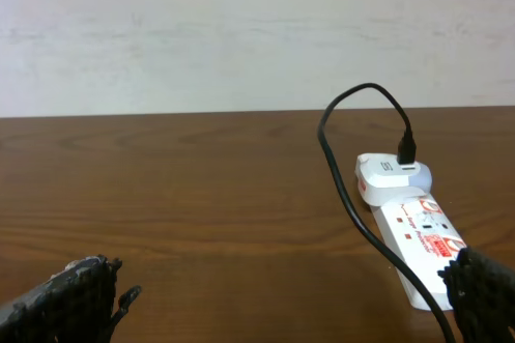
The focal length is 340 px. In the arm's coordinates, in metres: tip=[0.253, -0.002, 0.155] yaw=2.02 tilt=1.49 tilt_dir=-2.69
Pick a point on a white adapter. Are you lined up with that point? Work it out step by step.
White adapter: at (419, 233)
Where the gripper would land, going straight down: below the picture
Error right in the picture ≈ 0.125 m
Error up in the picture ≈ 0.167 m
Picture right, in the arm's axes = (cos(yaw), sin(yaw)) = (cos(2.02), sin(2.02)) = (-0.434, 0.901)
Picture up, in the arm's axes = (-sin(yaw), cos(yaw)) = (-0.901, -0.434)
Move = error right × picture right + error up × picture up = 0.125 × (-0.434, 0.901) + 0.167 × (-0.901, -0.434) = (-0.205, 0.040) m
Target = tip + move = (0.253, -0.002) + (-0.205, 0.040) = (0.048, 0.038) m
Length of the move = √((-0.205)² + 0.040²) = 0.209 m
Lined up (within 0.02 m)? 0.209 ≥ 0.02, so no
